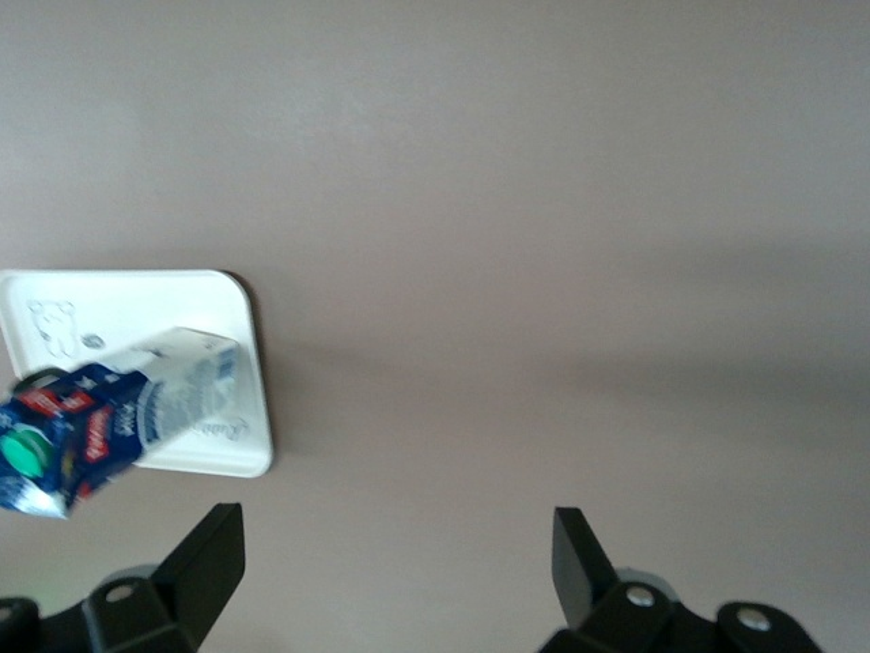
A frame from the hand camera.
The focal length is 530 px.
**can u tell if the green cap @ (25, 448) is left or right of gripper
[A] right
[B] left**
[B] left

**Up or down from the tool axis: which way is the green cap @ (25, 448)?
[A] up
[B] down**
[B] down

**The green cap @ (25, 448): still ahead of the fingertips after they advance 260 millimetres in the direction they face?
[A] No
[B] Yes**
[A] No

